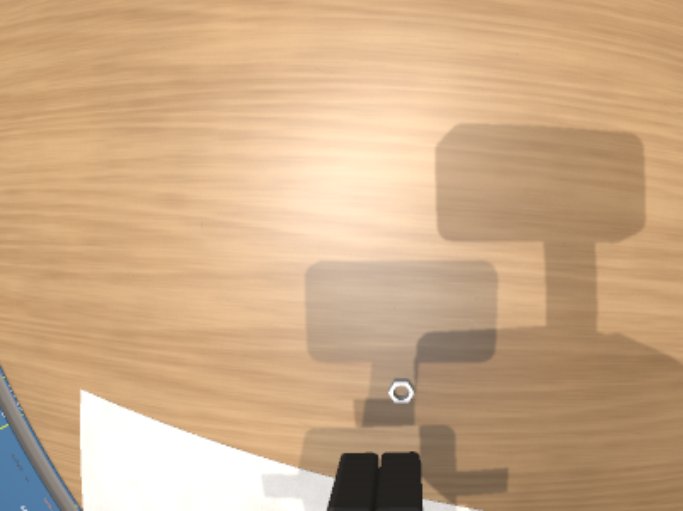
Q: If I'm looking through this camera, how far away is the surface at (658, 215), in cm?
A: Somewhere near 18.3 centimetres.
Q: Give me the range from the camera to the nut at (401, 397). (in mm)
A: 205 millimetres, roughly.
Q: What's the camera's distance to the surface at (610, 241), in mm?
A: It's 188 millimetres away.
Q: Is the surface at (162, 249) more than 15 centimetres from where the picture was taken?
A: yes
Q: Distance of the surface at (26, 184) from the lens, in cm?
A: 21.9 centimetres or so.
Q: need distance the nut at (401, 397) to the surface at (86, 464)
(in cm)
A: ~18.1 centimetres
